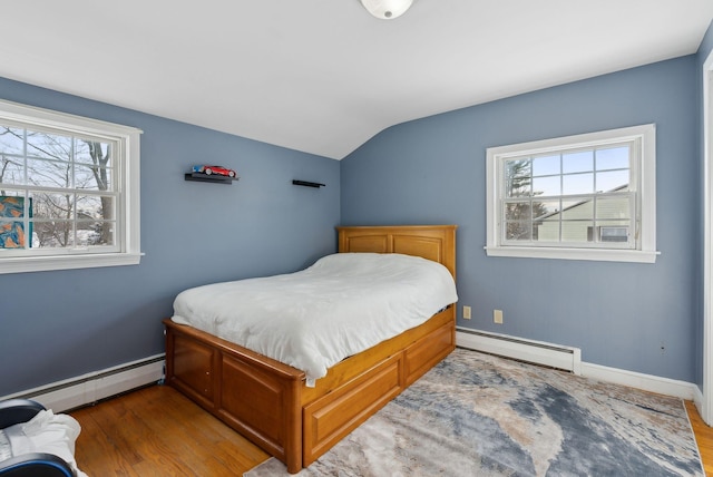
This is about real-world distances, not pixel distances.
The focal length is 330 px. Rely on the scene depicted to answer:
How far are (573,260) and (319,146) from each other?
279cm

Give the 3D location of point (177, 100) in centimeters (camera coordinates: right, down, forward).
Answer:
(-140, -107, 257)

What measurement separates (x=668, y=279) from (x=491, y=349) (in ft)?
4.73

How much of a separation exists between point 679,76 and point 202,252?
3.93m

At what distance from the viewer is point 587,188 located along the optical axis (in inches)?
108

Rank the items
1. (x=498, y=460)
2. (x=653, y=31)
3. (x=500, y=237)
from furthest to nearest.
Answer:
(x=500, y=237), (x=653, y=31), (x=498, y=460)

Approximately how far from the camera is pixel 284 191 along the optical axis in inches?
143

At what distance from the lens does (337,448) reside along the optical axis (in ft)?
5.93

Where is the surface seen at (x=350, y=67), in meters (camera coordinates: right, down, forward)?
(-0.05, -1.28, 2.46)

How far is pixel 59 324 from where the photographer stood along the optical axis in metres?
2.23

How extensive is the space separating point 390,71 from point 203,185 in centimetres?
186

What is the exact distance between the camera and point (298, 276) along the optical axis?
3182 millimetres

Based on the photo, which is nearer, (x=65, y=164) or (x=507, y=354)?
(x=65, y=164)

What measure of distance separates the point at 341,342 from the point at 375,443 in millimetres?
602

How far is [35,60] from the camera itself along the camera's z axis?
1961 mm

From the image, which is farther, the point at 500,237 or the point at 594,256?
the point at 500,237

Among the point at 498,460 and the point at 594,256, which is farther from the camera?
the point at 594,256

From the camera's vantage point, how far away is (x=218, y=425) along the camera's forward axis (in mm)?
2068

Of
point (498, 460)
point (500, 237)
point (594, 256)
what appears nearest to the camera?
point (498, 460)

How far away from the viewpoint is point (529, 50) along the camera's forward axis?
225 cm

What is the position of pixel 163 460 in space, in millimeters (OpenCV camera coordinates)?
(-1031, 1185, 1756)

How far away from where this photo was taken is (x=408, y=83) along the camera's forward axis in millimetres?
2730

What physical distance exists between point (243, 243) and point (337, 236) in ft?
4.48
